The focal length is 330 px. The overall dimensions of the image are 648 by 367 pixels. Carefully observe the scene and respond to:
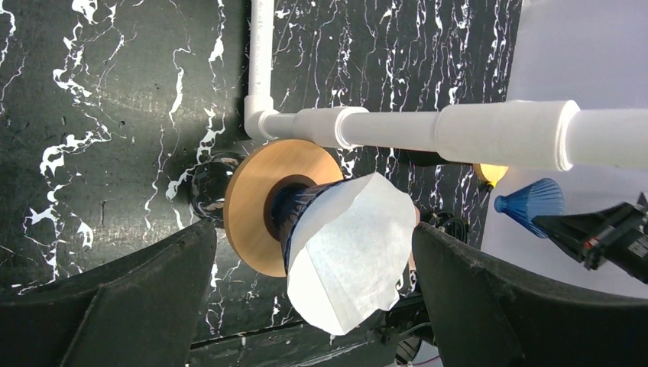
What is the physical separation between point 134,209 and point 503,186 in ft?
2.659

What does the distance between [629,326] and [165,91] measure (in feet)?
1.236

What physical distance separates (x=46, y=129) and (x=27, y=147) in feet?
0.068

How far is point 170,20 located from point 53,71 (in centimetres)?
11.8

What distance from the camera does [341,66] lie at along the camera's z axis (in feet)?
1.574

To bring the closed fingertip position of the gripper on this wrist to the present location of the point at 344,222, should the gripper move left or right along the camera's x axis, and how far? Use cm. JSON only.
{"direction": "right", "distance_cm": 2.1}

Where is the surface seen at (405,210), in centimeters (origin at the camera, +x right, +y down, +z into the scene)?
(6.2, 1.7, 23.6)

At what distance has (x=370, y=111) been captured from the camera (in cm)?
52.7

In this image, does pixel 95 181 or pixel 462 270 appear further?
pixel 95 181

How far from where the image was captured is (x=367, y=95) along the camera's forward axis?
518 mm

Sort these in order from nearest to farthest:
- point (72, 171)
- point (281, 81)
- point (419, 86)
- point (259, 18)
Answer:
1. point (72, 171)
2. point (259, 18)
3. point (281, 81)
4. point (419, 86)

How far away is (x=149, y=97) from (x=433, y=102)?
494 mm

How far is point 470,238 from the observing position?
31.02 inches

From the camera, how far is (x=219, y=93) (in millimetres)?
376

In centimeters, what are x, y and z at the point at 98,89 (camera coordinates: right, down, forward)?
(-20.5, -9.1, 30.6)

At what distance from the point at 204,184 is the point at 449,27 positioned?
0.547 m

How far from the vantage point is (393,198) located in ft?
0.730

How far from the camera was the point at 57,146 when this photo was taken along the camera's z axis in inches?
11.52

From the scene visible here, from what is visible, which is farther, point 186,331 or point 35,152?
point 35,152

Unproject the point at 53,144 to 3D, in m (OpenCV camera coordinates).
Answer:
(-0.236, -0.038, 0.291)

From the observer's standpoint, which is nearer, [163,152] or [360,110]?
[360,110]

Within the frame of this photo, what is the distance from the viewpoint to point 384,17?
0.519 m

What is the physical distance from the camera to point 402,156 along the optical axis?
0.589 meters

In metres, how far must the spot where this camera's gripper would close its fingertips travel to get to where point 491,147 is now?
0.102

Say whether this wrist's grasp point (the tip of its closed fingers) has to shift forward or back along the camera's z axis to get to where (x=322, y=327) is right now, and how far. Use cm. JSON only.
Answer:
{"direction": "forward", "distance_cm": 6.3}

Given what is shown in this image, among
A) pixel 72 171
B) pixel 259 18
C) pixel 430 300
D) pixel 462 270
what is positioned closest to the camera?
pixel 462 270

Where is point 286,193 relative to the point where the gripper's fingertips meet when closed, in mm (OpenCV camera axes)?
(-23, -12, 126)
